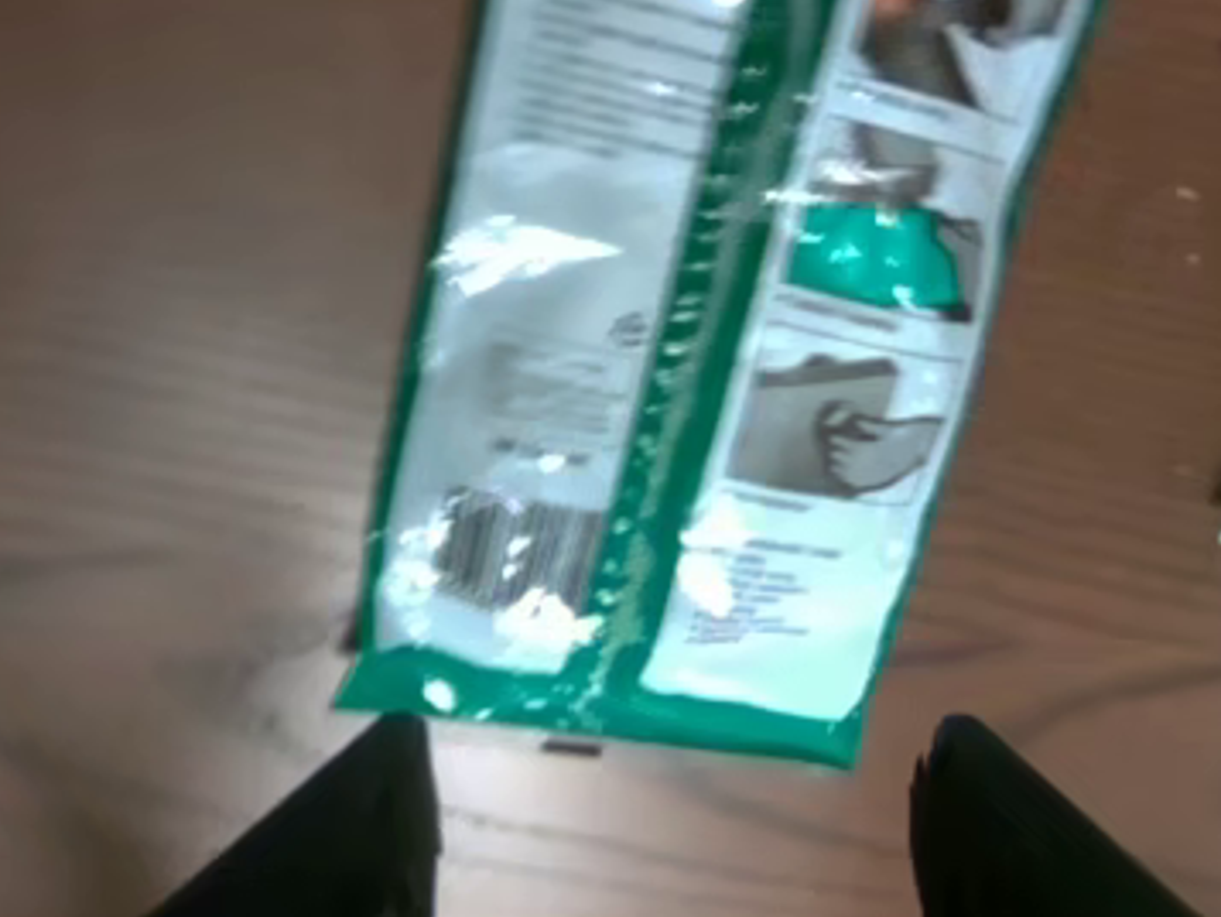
In reality, the barcode located at [514, 549] is 1.4 in wide.
The barcode located at [514, 549] has a depth from the camera of 10.3 in.
